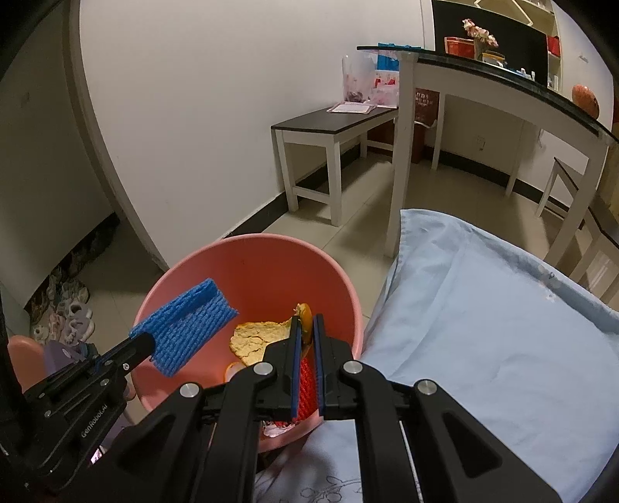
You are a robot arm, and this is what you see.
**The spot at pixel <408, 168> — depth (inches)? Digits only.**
25.5

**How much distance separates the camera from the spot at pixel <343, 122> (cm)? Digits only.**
83.6

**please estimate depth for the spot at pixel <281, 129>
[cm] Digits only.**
86.6

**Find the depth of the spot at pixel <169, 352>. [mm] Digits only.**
156

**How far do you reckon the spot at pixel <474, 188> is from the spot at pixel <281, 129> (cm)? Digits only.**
127.6

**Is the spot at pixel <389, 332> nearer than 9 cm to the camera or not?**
nope

